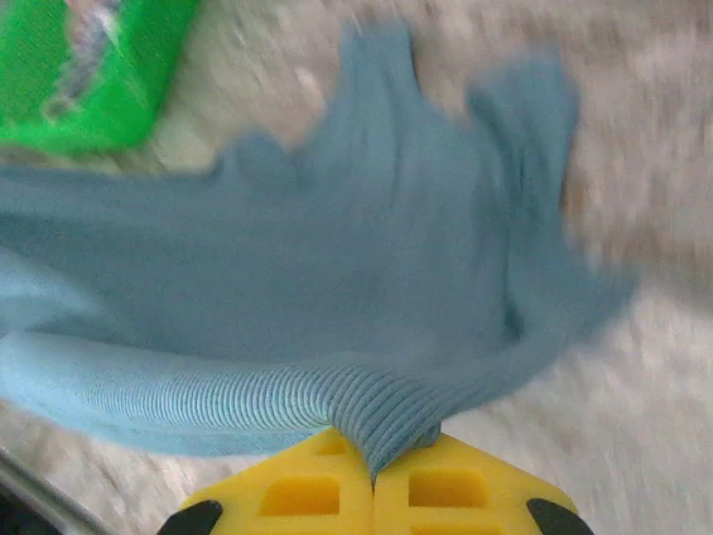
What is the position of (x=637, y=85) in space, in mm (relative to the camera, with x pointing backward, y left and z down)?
(-343, -202, -131)

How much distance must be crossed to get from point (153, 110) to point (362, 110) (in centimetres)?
27.6

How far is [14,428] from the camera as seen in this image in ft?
1.699

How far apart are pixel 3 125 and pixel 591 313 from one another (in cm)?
70.3

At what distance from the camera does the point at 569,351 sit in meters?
0.309

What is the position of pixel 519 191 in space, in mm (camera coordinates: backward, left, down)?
(-350, -117, -55)

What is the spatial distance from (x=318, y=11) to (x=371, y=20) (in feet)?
0.240

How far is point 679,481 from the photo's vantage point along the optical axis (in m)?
0.264

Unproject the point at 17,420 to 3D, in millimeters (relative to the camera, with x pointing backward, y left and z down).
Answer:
(-519, 354, 160)

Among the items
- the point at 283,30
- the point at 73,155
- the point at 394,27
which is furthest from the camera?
the point at 73,155

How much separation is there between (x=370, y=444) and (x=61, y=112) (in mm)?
611

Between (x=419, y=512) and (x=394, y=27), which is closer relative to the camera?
(x=419, y=512)

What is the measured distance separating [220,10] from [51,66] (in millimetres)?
262

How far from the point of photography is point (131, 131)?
55.4 centimetres

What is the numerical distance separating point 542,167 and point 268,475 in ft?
1.076

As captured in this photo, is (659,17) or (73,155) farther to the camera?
(73,155)

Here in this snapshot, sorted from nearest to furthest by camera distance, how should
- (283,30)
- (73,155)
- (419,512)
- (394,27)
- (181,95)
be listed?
(419,512) → (394,27) → (283,30) → (181,95) → (73,155)

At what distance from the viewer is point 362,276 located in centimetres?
37.1

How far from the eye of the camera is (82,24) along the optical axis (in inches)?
25.65

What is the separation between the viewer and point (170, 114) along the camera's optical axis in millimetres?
575

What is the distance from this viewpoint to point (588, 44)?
370mm

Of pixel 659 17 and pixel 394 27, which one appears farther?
pixel 394 27

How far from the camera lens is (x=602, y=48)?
1.192 ft
